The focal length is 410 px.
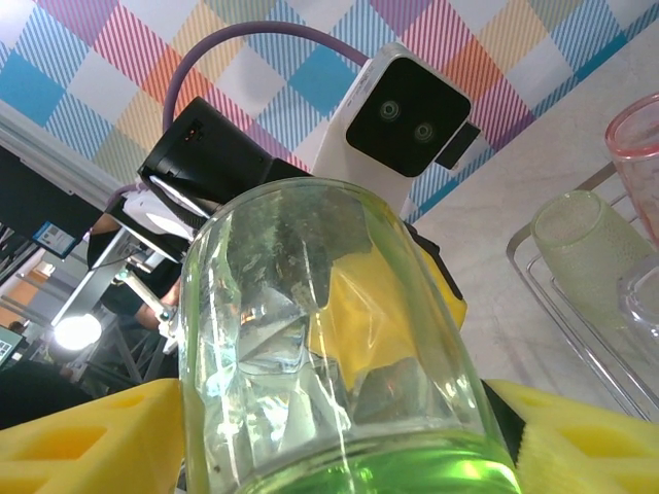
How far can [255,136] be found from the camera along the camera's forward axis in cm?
72.0

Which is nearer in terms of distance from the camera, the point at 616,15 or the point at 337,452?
the point at 337,452

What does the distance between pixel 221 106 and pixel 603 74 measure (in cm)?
60.7

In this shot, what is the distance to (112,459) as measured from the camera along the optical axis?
6.3 cm

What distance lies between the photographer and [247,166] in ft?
0.767

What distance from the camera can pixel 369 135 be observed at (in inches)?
6.56

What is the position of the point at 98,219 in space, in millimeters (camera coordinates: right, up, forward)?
(-461, 58, 818)

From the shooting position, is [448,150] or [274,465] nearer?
[274,465]

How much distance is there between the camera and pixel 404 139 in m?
0.169

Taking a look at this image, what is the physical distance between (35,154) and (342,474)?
2.826 ft

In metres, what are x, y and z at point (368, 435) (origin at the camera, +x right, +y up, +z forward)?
(0.007, -0.031, 0.066)

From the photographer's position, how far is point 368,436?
66 millimetres

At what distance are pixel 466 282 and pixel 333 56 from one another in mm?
418

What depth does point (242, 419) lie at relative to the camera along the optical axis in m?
0.073

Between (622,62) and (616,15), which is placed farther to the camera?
(616,15)

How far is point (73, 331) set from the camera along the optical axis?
1.086m

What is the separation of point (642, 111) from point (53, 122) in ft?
2.679
